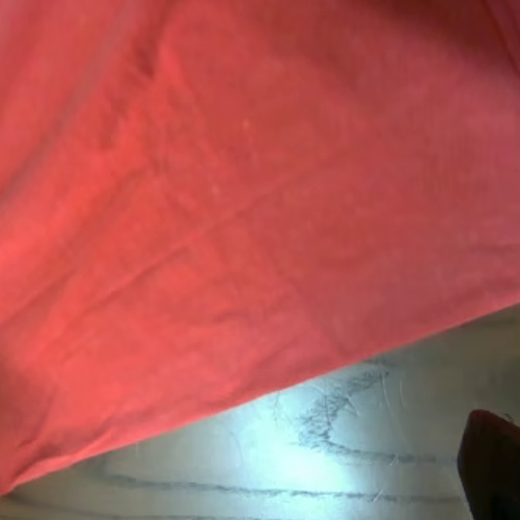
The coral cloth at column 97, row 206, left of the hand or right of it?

Left, I think.

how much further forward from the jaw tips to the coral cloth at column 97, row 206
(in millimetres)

194 millimetres more.

